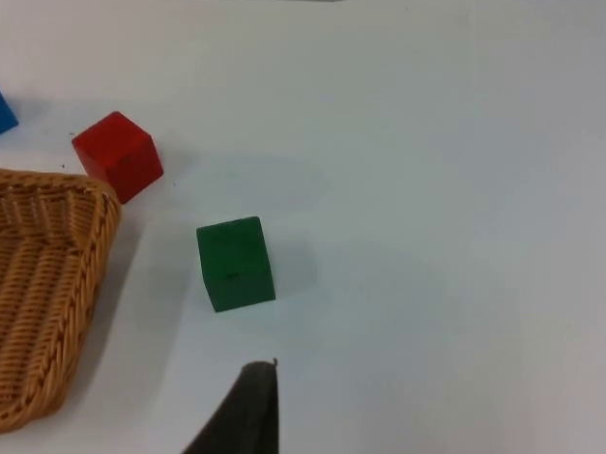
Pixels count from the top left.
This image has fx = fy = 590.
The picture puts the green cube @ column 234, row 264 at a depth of 42.1 centimeters.
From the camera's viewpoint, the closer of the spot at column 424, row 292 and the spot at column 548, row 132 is the spot at column 424, row 292.
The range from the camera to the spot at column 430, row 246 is 48.0 centimeters.
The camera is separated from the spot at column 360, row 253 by 47.9 centimeters.
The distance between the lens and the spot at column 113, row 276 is 47.5 centimeters.
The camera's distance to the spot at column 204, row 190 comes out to 52.3 centimeters.
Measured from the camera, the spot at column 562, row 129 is 55.0 centimeters away.
